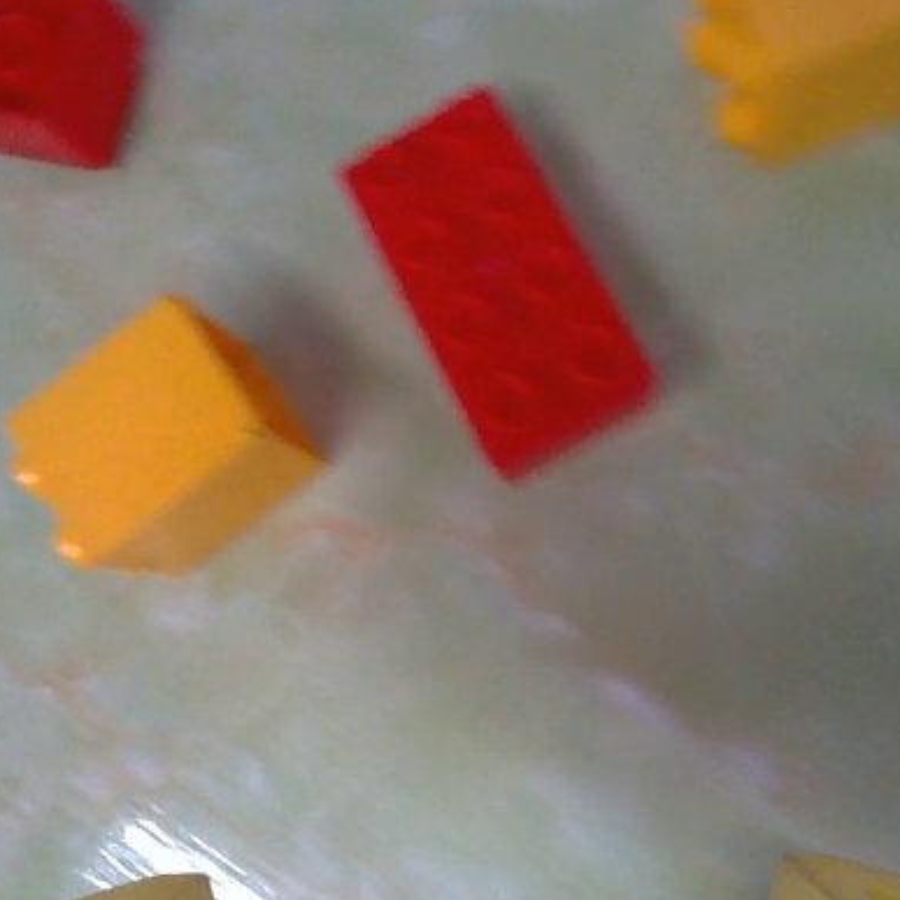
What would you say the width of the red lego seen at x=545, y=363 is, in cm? It's about 3.0 centimetres across.
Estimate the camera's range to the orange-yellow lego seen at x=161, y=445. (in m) 0.151 metres, roughly.
